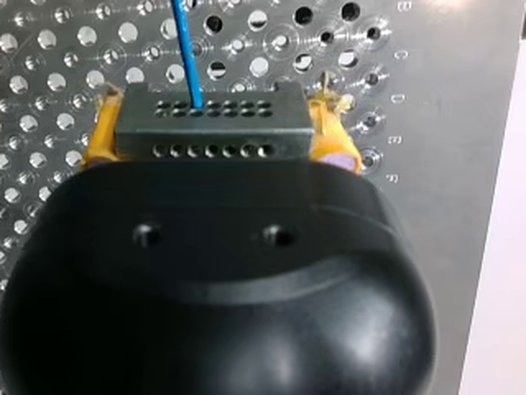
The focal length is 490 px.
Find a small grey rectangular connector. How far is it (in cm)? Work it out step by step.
Location: (250, 124)
Opposite edges: (119, 121), (309, 119)
Size in pixels = √((309 − 119)² + (121 − 119)²) = 190 px
Real size ≈ 4.6 cm
Depth = focal length × real size / size in pixels = 490 × 4.6 / 190 = 11.9 cm
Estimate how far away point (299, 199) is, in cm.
8.3
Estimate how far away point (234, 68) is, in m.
0.235
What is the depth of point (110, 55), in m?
0.240
